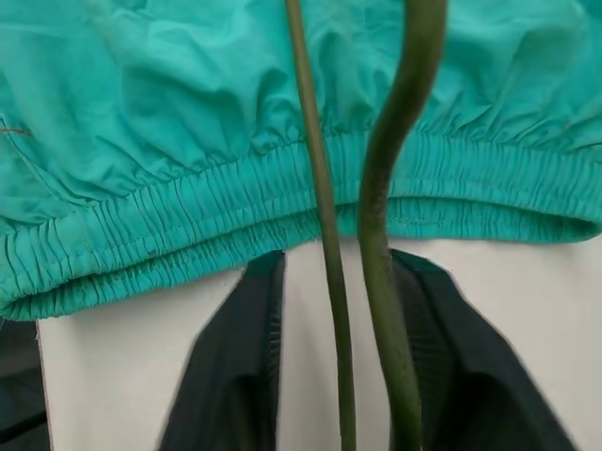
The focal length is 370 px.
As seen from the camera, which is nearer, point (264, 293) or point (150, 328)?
point (264, 293)

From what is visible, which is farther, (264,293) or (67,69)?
(67,69)

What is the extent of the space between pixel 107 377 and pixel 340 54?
4.90 inches

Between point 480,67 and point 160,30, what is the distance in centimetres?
9.8

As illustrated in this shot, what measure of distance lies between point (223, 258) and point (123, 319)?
0.125 ft

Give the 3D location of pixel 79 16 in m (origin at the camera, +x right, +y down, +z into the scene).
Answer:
(-0.065, -0.063, 0.110)

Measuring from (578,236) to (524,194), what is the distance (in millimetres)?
35

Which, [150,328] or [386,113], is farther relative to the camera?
[150,328]

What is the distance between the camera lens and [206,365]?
0.062 m

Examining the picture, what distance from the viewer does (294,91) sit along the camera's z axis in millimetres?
107

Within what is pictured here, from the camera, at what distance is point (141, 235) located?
0.371 feet

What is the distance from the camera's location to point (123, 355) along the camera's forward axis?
0.396 feet

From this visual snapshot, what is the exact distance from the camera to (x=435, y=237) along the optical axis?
13.8cm

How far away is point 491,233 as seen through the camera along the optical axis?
141 millimetres

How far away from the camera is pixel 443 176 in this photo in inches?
5.02

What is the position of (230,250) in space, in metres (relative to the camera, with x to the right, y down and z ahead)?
(-0.022, 0.008, 0.123)

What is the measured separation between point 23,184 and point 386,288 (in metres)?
0.106

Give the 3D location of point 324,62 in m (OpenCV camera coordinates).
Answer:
(0.008, -0.047, 0.108)

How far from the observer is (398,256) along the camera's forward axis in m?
0.080

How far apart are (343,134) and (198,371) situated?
0.081 m

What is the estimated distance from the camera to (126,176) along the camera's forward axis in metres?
0.112
